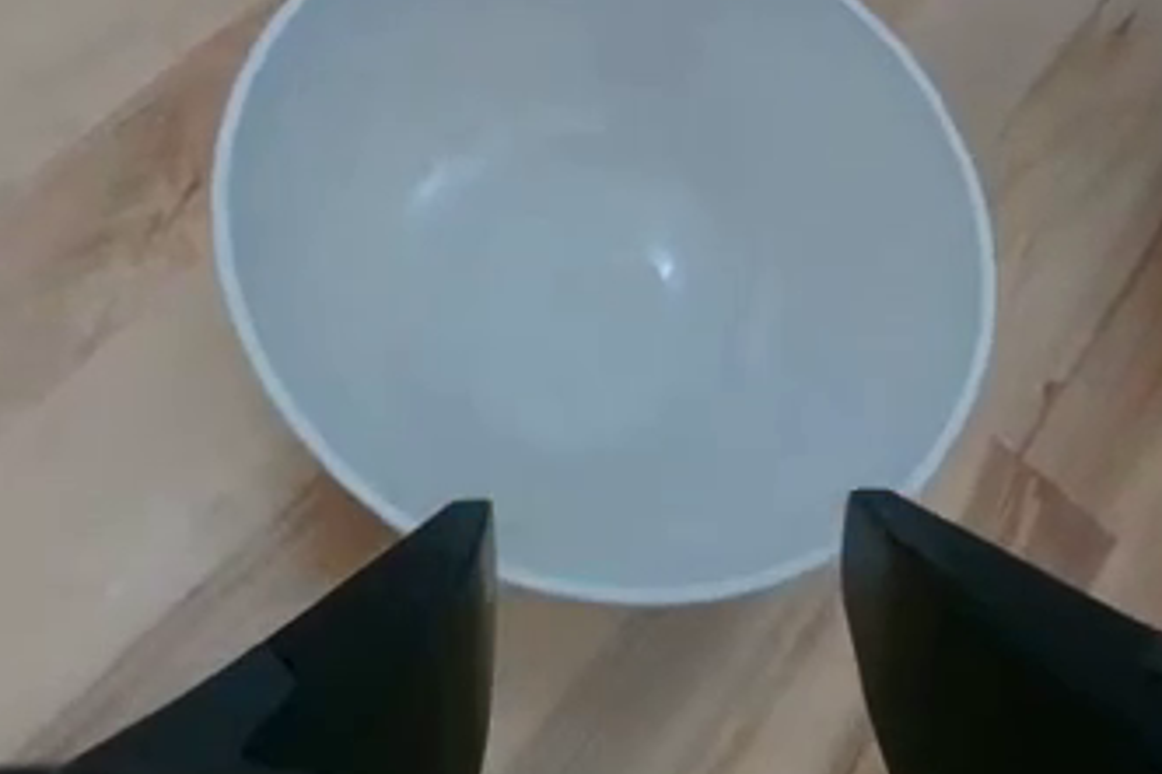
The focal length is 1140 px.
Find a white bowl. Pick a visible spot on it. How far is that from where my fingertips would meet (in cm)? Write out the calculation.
Where the fingertips would meet: at (664, 546), depth ≈ 11.0 cm
White bowl: at (607, 236), depth ≈ 28.3 cm
Forward = object depth - fingertip depth = 28.3 - 11.0 = 17.3 cm
Right of the fingertips ≈ 0.2 cm
Down from the fingertips ≈ -4.7 cm
Distance = sqrt(forward^2 + right^2 + down^2) = sqrt(17.3^2 + 0.2^2 + (-4.7)^2) = 17.9 cm
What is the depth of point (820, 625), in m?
0.267
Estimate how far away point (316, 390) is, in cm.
21.2
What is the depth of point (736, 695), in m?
0.258
